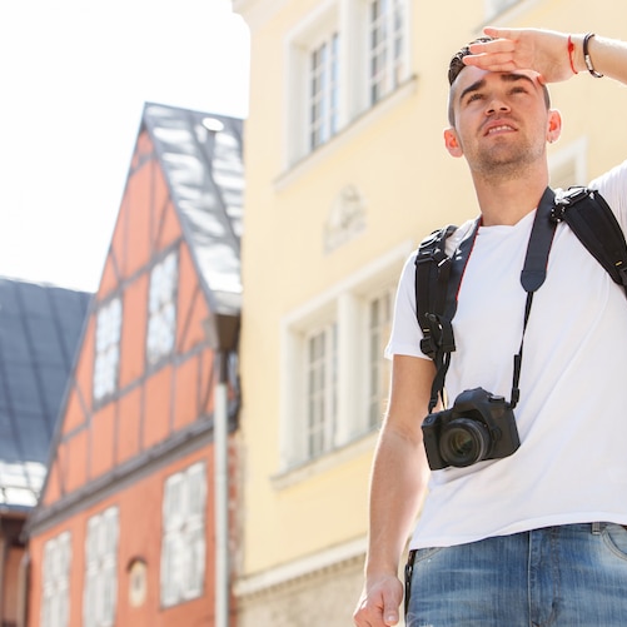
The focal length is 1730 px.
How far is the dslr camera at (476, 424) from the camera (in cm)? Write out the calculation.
Opposite edges: (423, 439), (515, 419)
Physical span ≈ 17.7 cm
Span in the image = √((515 - 423)² + (439 - 419)²) = 94 px
Distance from the camera = focal length × physical span / span in the image = 1730 × 17.7 / 94 = 325.8 cm
